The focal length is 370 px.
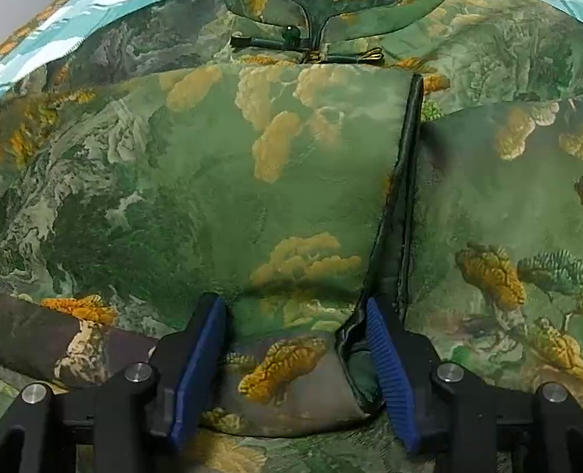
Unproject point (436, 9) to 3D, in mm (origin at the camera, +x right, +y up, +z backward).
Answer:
(86, 132, -174)

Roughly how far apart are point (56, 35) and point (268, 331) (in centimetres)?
51.0

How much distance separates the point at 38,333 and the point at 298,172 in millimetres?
110

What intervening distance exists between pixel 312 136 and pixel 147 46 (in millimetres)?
167

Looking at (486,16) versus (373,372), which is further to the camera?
(486,16)

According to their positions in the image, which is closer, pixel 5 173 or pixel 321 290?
pixel 321 290

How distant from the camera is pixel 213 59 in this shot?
18.0 cm

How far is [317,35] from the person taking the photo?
7.15 inches

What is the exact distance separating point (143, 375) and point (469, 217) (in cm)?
10.0

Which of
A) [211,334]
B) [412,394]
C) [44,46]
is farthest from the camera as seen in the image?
[44,46]

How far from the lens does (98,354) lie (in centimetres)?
10.3

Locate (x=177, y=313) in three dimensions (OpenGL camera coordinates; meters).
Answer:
(-0.037, -0.026, -0.114)

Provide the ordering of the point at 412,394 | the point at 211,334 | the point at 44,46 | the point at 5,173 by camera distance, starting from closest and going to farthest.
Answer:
1. the point at 412,394
2. the point at 211,334
3. the point at 5,173
4. the point at 44,46

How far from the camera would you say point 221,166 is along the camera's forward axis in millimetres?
115

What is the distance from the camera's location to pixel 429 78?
14.2cm

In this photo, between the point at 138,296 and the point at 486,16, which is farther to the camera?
the point at 486,16

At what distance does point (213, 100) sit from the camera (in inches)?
4.74

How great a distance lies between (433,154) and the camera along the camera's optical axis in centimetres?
11.6

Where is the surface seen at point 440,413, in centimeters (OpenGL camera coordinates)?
(3.0, -3.7, -6.5)

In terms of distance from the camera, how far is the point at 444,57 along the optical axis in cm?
14.8

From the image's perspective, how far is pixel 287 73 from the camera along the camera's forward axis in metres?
0.114

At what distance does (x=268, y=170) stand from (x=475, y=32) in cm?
14.3
